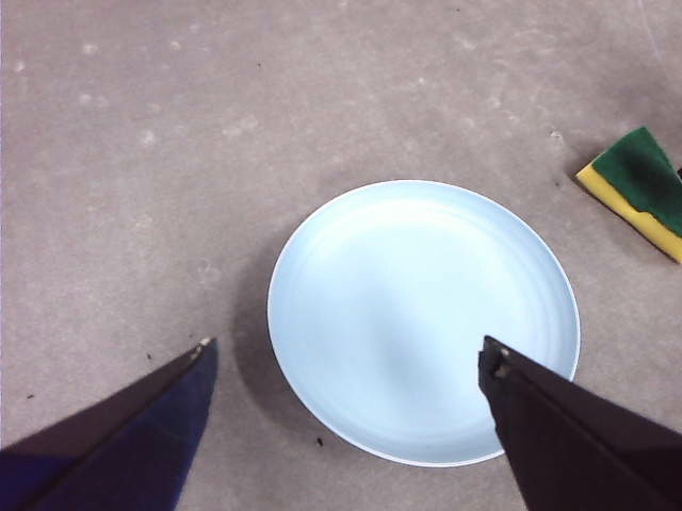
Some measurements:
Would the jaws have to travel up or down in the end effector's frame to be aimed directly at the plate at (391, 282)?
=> down
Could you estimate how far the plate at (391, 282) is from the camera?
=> 0.348 m
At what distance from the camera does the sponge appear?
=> 0.372 m
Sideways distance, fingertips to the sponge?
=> 0.217 m to the right
